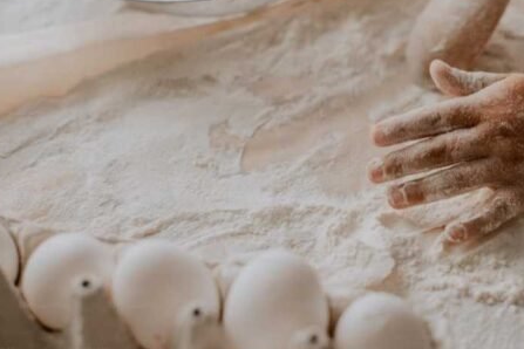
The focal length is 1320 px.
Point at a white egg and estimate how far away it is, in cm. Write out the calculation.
Position in the image: (161, 291)
Edge pixels: (128, 326), (192, 255)
Apparent size = sqrt((192 - 128)**2 + (326 - 255)**2) = 96 px
Actual size ~ 4.5 cm
Depth = focal length * actual size / apparent size = 1320 * 4.5 / 96 = 61.9 cm
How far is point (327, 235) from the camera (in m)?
0.702
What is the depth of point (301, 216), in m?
0.713
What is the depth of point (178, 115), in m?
0.769
